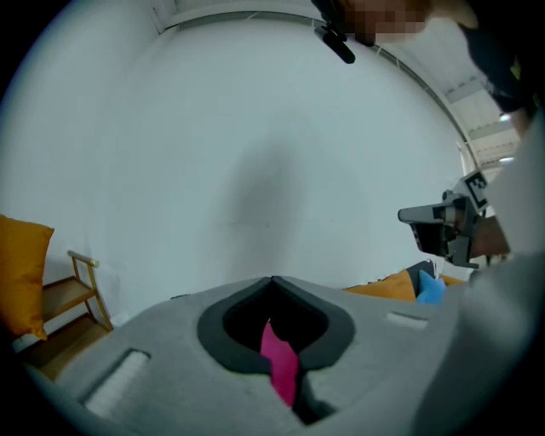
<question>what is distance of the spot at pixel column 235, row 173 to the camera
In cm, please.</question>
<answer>Around 43.0cm</answer>
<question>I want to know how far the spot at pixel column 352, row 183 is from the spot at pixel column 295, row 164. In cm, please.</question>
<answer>Around 25.4cm</answer>
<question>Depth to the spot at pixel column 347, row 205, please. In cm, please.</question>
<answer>Around 47.3cm</answer>
